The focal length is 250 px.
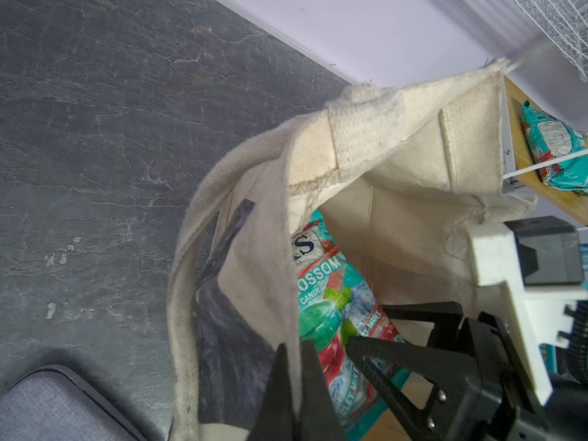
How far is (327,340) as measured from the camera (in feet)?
0.610

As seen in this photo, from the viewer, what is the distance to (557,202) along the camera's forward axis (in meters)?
0.458

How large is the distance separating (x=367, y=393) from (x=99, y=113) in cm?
39.9

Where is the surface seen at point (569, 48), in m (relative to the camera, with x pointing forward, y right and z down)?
(0.319, 0.353, -0.206)

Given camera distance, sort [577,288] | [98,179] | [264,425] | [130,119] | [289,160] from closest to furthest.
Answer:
[264,425]
[289,160]
[577,288]
[98,179]
[130,119]

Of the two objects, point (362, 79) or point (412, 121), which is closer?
point (412, 121)

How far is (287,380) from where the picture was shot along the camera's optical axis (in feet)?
0.228

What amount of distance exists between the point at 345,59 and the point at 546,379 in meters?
0.541

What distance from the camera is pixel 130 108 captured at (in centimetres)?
31.6

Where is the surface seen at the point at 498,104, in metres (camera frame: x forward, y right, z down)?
(0.136, 0.111, -0.059)

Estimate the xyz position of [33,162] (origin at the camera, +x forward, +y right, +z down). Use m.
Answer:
(0.261, -0.282, -0.058)

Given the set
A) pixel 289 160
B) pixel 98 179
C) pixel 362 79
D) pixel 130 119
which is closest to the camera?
pixel 289 160

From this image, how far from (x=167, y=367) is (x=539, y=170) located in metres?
0.629

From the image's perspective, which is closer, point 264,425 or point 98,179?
point 264,425

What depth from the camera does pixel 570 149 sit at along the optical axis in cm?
41.6

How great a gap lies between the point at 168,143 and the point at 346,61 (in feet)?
1.295

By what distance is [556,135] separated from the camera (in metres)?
0.416

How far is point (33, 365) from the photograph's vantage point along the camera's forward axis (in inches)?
9.12

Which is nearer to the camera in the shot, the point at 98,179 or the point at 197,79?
the point at 98,179

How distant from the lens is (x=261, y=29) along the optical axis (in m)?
0.442

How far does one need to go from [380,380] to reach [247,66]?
44.3cm

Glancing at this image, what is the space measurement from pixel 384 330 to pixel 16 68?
464 mm

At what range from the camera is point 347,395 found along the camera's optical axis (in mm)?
182
